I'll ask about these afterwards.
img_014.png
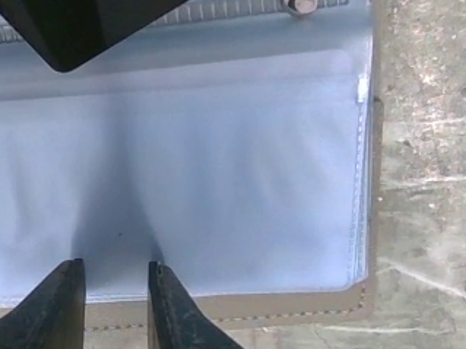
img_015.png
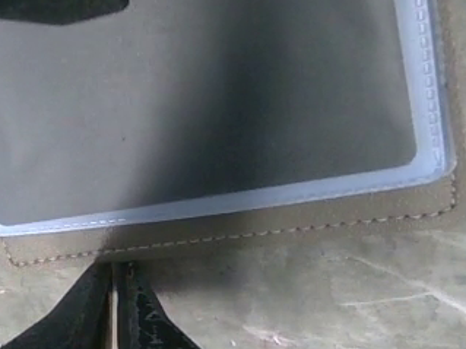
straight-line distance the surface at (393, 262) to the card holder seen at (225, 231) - 4 centimetres
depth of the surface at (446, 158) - 12 centimetres
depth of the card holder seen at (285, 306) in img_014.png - 17 centimetres
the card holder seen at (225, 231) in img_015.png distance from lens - 13 centimetres
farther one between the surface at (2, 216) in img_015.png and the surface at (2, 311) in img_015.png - The surface at (2, 311) in img_015.png
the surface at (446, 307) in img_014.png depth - 17 centimetres
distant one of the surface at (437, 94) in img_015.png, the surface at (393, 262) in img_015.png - The surface at (393, 262) in img_015.png
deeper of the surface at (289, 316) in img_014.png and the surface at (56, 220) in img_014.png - The surface at (289, 316) in img_014.png
